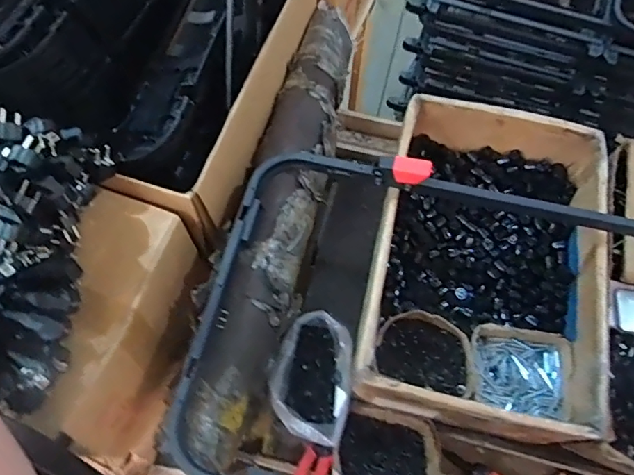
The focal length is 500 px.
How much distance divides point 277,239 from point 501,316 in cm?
41.9

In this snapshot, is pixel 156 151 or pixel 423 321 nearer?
pixel 156 151

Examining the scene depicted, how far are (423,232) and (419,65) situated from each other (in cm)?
87.2

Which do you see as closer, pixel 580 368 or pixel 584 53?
pixel 580 368

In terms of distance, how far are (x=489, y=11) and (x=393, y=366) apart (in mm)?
1119

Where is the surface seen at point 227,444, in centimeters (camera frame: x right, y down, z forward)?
(-12.2, 28.2, 67.9)

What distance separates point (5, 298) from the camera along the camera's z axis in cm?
62.1

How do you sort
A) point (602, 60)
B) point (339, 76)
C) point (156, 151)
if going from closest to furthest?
point (156, 151), point (339, 76), point (602, 60)

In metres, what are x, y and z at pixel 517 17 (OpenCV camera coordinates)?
(0.568, -0.623, 1.411)

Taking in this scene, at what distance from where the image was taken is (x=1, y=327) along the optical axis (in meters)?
0.599

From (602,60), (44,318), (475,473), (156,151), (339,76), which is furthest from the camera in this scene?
(602,60)

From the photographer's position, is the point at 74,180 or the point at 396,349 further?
the point at 396,349

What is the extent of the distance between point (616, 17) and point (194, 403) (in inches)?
55.05

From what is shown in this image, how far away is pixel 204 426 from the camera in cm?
65.7

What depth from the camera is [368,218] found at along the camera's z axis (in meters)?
1.027

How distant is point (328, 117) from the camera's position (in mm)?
876

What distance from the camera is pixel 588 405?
0.703m

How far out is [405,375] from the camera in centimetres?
80.8

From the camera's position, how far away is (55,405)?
1.973ft

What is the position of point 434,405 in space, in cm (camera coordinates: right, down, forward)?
(16.5, 23.7, 70.0)

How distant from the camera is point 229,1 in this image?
2.312 ft

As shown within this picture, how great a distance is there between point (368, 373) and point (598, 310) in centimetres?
36.2

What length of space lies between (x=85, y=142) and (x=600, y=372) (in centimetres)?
79.2
